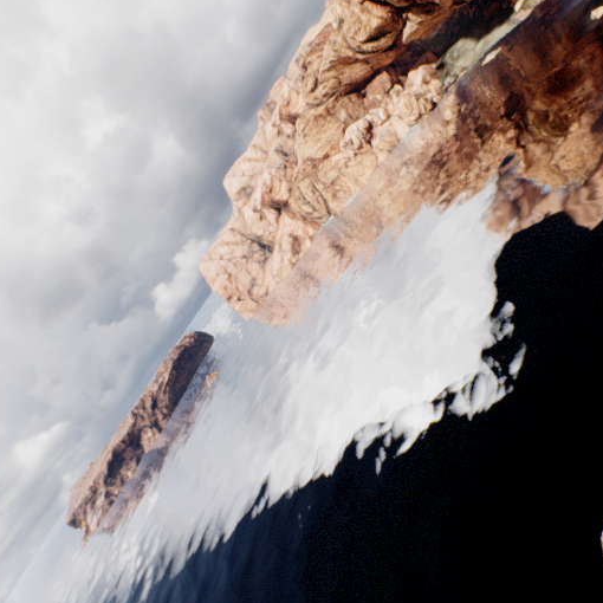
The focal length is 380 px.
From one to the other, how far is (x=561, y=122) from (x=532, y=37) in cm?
4020

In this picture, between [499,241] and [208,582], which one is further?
[208,582]

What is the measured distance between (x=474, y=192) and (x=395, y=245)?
17099mm

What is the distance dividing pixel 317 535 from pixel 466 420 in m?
21.1

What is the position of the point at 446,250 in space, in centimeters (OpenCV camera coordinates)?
(2075, -736, 5337)

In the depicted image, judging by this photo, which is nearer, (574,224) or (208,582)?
(574,224)

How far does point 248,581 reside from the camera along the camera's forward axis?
154 feet

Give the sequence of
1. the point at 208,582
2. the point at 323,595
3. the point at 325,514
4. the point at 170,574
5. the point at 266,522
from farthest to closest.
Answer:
1. the point at 170,574
2. the point at 208,582
3. the point at 266,522
4. the point at 325,514
5. the point at 323,595

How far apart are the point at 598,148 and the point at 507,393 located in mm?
28891

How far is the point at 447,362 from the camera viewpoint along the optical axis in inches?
1565

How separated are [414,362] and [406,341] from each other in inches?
179

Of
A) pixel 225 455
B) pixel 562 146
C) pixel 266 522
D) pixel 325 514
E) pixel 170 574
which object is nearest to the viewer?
pixel 325 514

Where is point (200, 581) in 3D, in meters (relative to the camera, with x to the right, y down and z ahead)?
(-15.00, 41.85, 57.45)

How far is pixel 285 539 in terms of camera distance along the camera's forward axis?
1796 inches

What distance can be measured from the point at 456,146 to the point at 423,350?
4873cm

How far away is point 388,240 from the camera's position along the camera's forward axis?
74156 mm

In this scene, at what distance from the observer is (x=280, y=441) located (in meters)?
62.0

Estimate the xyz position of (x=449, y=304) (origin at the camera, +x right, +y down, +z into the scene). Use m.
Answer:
(17.98, 0.32, 45.20)

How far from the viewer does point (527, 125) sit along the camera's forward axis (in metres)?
54.4

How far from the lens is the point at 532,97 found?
192 feet

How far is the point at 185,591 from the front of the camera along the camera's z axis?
5960cm

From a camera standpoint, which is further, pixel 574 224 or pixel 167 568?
pixel 167 568

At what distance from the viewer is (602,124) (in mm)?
40918
